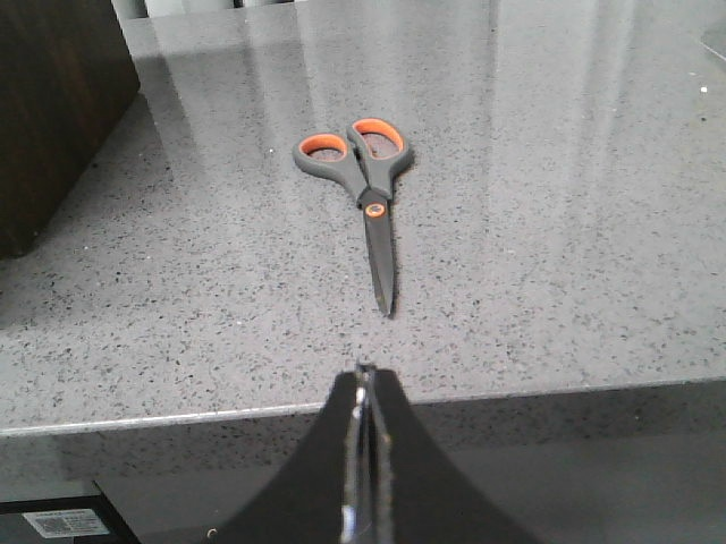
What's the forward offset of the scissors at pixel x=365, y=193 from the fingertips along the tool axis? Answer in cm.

23.7 centimetres

